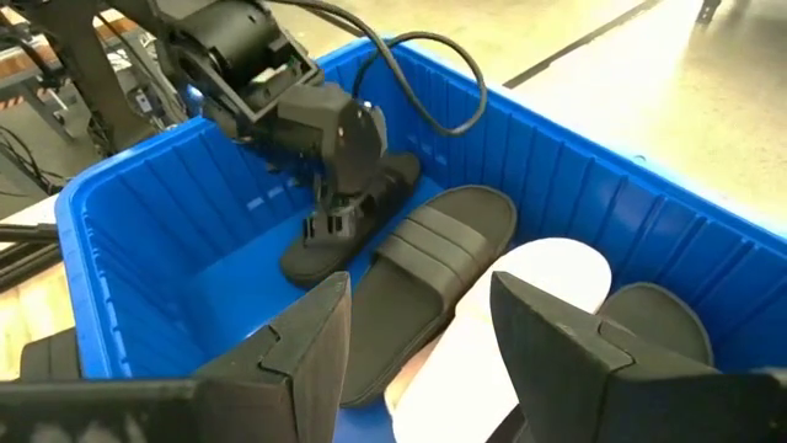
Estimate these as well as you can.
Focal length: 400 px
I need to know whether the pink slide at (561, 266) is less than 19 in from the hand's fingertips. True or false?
True
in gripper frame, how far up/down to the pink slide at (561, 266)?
Down 4.5 in
